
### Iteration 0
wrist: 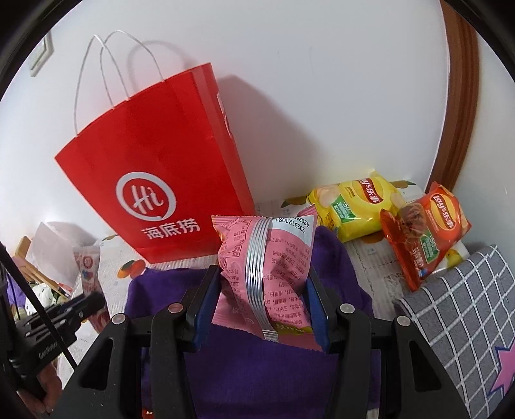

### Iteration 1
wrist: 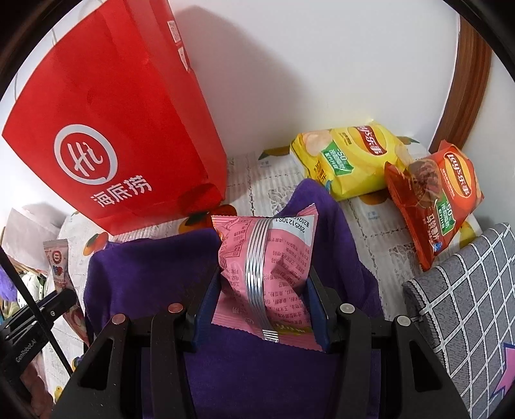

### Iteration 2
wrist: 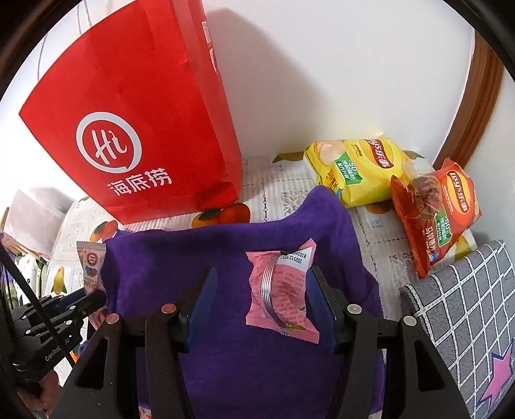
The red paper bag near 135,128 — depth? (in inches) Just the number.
5
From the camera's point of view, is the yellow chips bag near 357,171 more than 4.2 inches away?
Yes.
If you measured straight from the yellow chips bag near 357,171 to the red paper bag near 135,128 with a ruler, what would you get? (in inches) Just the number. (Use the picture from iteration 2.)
10
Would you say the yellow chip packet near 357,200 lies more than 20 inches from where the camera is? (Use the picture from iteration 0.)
No.
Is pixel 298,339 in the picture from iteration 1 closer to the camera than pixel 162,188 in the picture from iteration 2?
Yes.
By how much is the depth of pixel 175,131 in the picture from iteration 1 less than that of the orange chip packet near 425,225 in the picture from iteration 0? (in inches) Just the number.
3
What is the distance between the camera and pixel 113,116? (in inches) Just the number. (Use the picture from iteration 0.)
5
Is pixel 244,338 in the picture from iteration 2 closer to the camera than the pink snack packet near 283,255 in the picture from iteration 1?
No.
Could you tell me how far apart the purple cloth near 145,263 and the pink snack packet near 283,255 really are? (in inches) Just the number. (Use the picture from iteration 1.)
8
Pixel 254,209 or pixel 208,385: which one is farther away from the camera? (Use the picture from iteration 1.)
pixel 254,209
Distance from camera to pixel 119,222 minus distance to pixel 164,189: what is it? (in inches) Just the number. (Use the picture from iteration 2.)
3
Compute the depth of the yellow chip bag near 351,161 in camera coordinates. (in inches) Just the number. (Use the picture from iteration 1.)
8
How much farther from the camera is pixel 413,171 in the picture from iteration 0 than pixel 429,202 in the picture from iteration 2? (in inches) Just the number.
8
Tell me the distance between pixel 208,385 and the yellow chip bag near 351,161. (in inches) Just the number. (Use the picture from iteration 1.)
11
